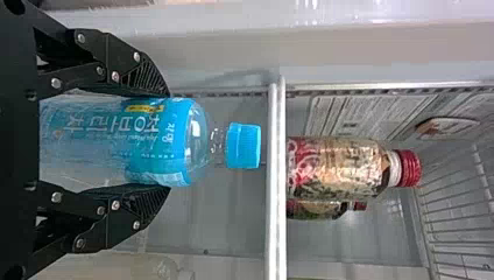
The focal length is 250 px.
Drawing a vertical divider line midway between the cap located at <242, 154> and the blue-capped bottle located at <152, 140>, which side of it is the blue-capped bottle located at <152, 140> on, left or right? left
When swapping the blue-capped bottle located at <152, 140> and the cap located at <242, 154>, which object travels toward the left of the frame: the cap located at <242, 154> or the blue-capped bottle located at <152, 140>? the cap
